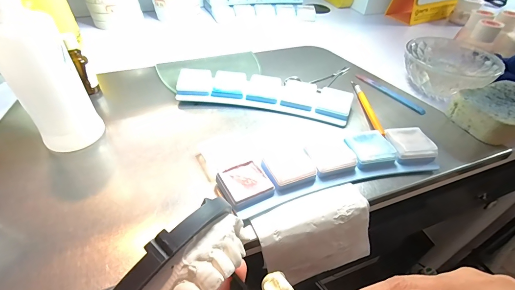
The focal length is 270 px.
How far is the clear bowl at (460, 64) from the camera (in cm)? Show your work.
Edges: (407, 42), (502, 74)
Physical span ≈ 14.8 cm
Apparent span = √((502 − 407)² + (74 − 42)²) = 100 px
Distance from the camera = focal length × physical span ÷ apparent span = 270 × 14.8 ÷ 100 = 40.0 cm
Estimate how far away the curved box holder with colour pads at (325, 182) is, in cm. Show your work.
Edges: (237, 215), (436, 162)
Physical span ≈ 20.6 cm
Apparent span = √((436 − 237)² + (215 − 162)²) = 206 px
Distance from the camera = focal length × physical span ÷ apparent span = 270 × 20.6 ÷ 206 = 27.0 cm
